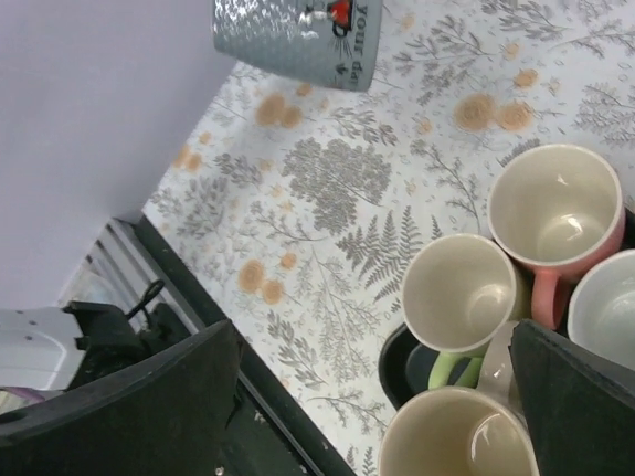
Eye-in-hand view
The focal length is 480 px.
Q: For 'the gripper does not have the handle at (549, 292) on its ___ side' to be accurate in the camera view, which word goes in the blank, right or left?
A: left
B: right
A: A
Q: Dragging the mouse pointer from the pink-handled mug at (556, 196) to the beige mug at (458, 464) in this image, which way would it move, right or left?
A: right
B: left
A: B
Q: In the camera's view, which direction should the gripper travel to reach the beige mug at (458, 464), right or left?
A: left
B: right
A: B
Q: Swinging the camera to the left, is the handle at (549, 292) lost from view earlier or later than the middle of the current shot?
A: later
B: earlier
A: B
